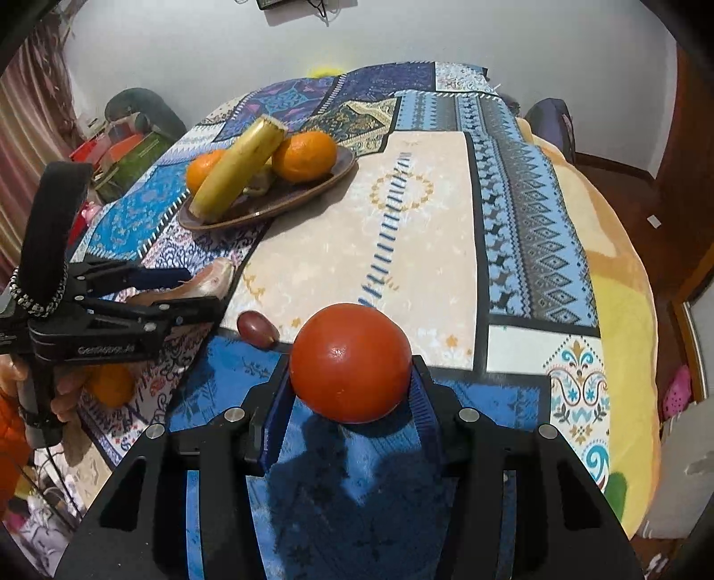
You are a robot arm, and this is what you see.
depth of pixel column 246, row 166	20.6 centimetres
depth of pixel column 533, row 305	13.7 centimetres
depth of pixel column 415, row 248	18.1 centimetres
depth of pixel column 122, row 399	14.4 centimetres
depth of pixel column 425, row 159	23.6 centimetres
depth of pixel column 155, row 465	4.9 centimetres
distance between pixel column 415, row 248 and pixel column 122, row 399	24.3 centimetres
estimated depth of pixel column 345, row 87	44.5 centimetres
